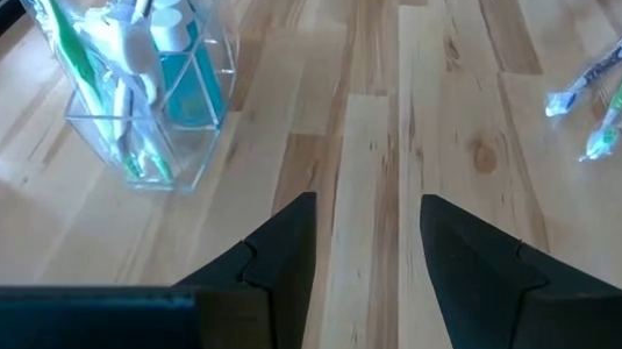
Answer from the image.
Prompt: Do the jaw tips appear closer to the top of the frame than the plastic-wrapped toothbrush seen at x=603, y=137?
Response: No.

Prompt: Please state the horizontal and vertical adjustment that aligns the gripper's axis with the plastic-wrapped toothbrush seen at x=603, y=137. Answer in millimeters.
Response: 188 mm right, then 29 mm down.

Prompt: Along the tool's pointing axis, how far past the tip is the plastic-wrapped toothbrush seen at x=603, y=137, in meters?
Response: 0.165 m.

